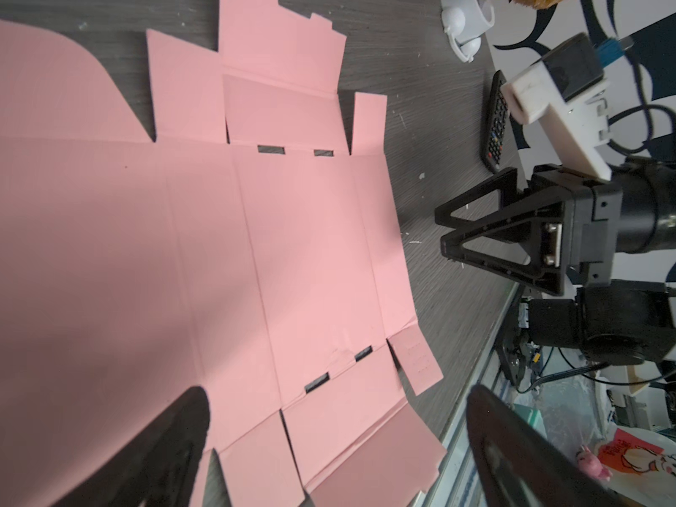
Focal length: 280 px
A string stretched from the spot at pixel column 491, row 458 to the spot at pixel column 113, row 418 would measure 14 cm.
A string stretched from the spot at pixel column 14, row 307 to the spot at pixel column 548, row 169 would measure 34 cm.
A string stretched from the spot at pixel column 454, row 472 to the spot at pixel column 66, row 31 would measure 40 cm.
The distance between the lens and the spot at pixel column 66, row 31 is 12 cm.
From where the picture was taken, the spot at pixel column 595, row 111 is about 19 cm away.
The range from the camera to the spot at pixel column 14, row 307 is 10 cm.
